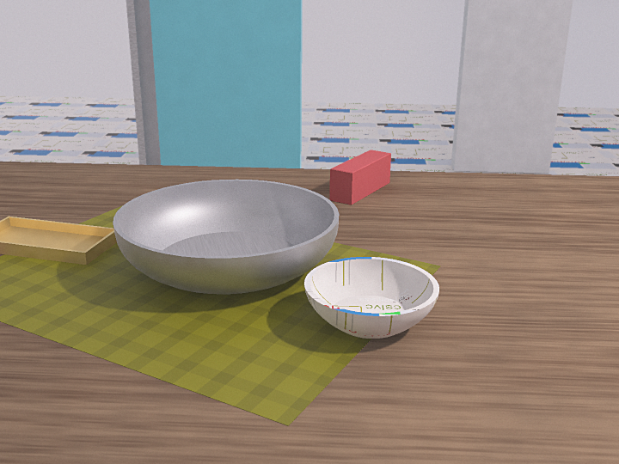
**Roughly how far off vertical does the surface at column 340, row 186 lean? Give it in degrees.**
0

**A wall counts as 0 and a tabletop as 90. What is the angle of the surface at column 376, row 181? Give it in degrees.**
0

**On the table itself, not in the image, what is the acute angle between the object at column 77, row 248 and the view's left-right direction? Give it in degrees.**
15

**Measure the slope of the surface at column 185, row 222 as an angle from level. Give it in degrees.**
43

